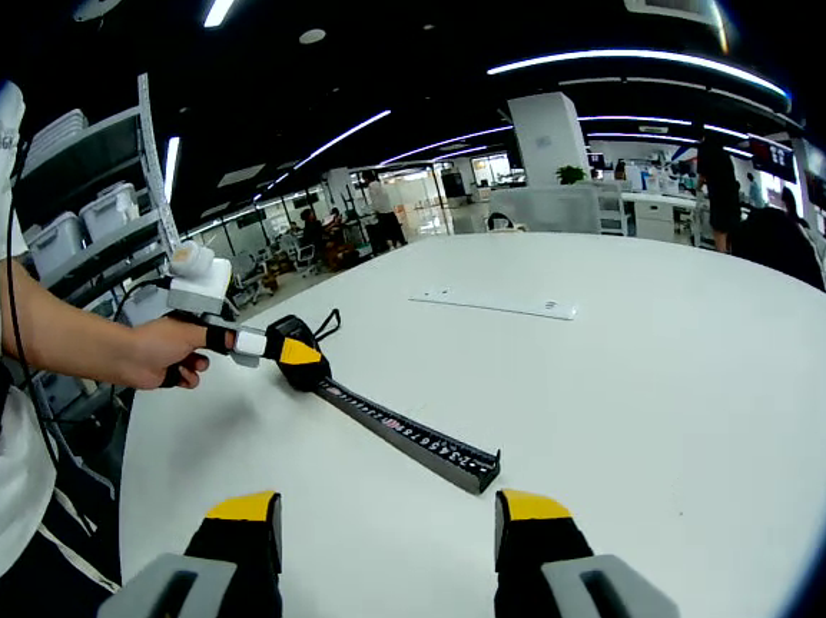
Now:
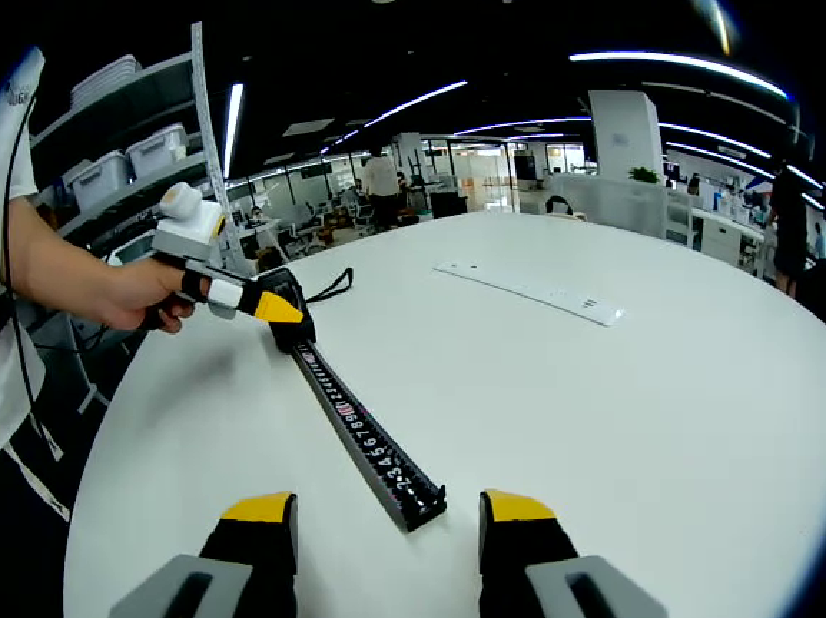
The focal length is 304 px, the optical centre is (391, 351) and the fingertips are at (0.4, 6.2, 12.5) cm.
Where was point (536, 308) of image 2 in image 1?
[507, 318]
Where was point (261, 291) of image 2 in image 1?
[282, 337]
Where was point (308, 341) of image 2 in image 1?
[326, 377]
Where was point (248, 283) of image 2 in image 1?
[267, 333]
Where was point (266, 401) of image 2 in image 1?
[307, 437]
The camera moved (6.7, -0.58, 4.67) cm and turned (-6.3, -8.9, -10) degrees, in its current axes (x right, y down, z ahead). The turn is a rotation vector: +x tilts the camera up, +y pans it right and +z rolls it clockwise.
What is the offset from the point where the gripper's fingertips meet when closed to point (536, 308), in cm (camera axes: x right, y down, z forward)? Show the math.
Match in image 1: (507, 318)
Lens distortion: small
Corrected for the turn = (507, 318) rotated by (6.3, 8.9, 10) degrees = (575, 307)
Disparity in x = 575 - 536 = 39 px
Pixels from centre = 575 - 391 = 184 px
Depth = (focal length * move right - pixels from centre * move ahead) / disparity = (304 * 6.7 - 184 * 4.67) / 39 = (2036.8 - 859.28) / 39 = 1177.52 / 39 = 30.2 cm
Right of the camera ≈ 15.7 cm
Down from the camera ≈ -4.7 cm
Offset = (right, down, depth) - fingertips = (15.7, -4.7, 30.2) - (0.4, 6.2, 12.5) = (15.3, -10.9, 17.7) cm
If I closed now, would that point be between the fingertips? no
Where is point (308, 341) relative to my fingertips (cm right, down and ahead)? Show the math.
Match in image 1: (326, 377)
Lens distortion: small
Corrected for the turn = (326, 377) rotated by (6.3, 8.9, 10) degrees = (374, 336)
Disparity in x = 374 - 308 = 66 px
Pixels from centre = 374 - 391 = -17 px
Depth = (focal length * move right - pixels from centre * move ahead) / disparity = (304 * 6.7 - (-17) * 4.67) / 66 = (2036.8 - (-79.39)) / 66 = 2116.19 / 66 = 32.1 cm
Right of the camera ≈ -9.0 cm
Down from the camera ≈ -1.1 cm
Offset = (right, down, depth) - fingertips = (-9.0, -1.1, 32.1) - (0.4, 6.2, 12.5) = (-9.4, -7.3, 19.6) cm
If I closed now, would that point be between the fingertips? no
